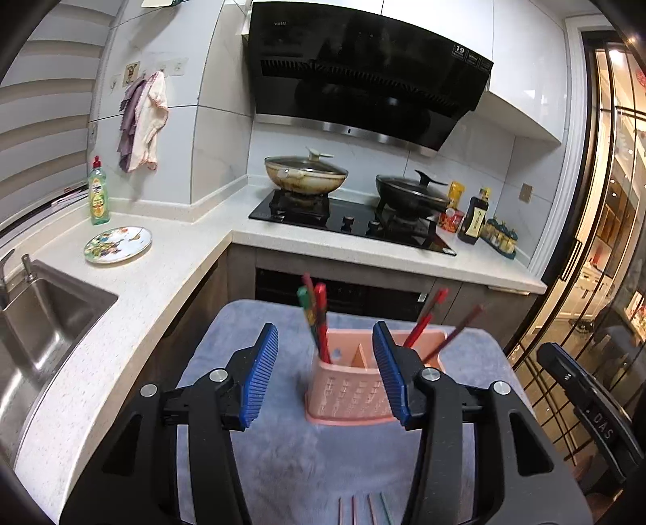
how much farther is the patterned plate at (118, 244) compared to the pink utensil holder at (347, 398)
[mm] Answer in JSON.
=> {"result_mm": 192}
Distance of the patterned plate at (118, 244) relative to the grey-blue cloth at (291, 456)? [mm] Answer in JSON.
=> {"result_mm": 610}
Give me the depth of the grey-blue cloth at (291, 456). [mm] Answer in JSON.
=> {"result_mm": 257}
Is the spot at pixel (519, 341) at a shallower depth than the spot at pixel (152, 117)? Answer in JSON.
=> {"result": false}
please estimate depth for the spot at pixel (424, 77)
[mm] Answer in JSON.
=> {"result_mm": 662}
